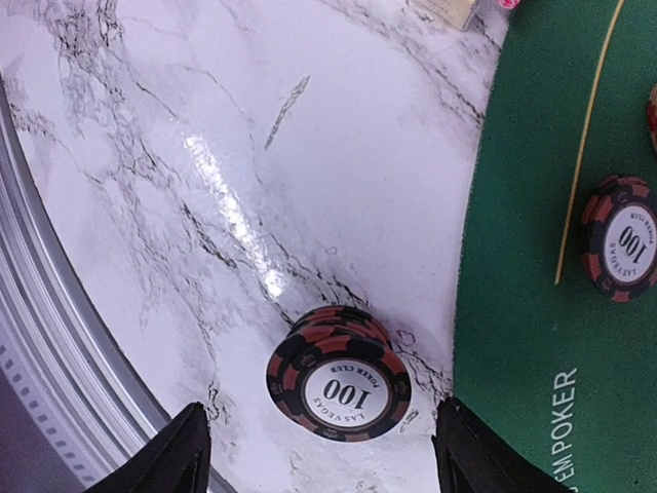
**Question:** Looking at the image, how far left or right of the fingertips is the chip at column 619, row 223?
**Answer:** My estimate is 9.5 cm right.

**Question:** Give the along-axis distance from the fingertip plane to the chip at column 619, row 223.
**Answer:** Still 1.8 cm.

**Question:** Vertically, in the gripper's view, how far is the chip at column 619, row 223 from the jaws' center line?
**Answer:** Approximately 5.6 cm up.

